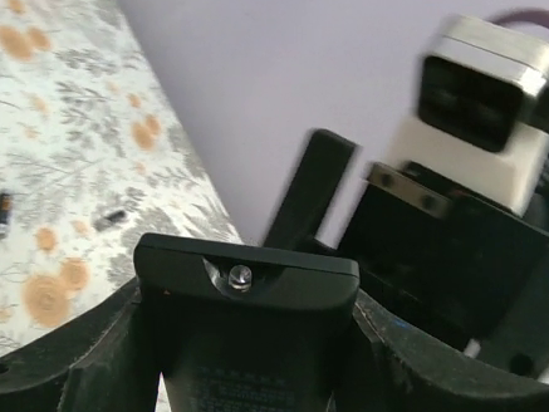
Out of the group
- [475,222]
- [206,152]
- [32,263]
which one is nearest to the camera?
[475,222]

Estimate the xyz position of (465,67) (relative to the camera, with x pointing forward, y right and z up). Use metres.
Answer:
(0.182, 0.069, 0.050)

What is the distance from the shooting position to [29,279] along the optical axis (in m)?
0.384

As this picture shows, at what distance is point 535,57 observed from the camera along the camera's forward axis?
0.577 feet

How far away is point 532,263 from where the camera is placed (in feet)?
0.596

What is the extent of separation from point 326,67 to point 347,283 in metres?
0.636

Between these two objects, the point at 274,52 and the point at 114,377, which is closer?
the point at 114,377

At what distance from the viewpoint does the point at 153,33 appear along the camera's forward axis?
74.7 cm

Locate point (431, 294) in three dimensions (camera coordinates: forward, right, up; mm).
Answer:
(203, 64, -36)

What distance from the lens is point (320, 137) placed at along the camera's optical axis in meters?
0.208

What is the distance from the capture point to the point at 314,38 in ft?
2.267

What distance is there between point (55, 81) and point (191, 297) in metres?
0.490

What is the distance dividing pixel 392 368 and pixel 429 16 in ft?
2.143

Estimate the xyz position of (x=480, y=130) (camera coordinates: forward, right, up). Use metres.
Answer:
(0.199, 0.081, 0.030)

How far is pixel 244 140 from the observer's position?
754mm

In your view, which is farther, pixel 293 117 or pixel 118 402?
pixel 293 117

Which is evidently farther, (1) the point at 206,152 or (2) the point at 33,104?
(1) the point at 206,152

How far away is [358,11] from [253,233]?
0.356 meters

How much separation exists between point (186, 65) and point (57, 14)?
22.1 centimetres

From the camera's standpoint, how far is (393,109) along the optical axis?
688mm

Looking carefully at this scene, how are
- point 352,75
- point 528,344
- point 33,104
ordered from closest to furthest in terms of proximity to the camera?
point 528,344, point 33,104, point 352,75

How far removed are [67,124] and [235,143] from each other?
11.88 inches

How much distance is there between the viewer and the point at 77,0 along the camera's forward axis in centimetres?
60.8
